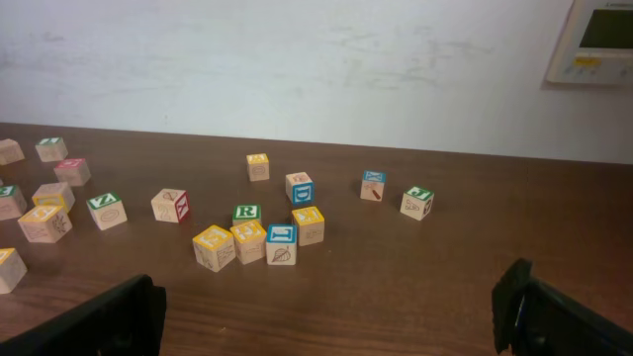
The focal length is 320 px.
Q: Does the blue-faced cube located at x=282, y=232 have a width larger than 7.6 cm?
A: No
Q: What 3D move in camera directions (left/right, up/down, forward/back) takes the blue-faced cube located at x=282, y=232 to the position of the yellow block located at x=309, y=216? In centimeters, please.
A: 2.8 cm right, 1.4 cm up and 2.9 cm forward
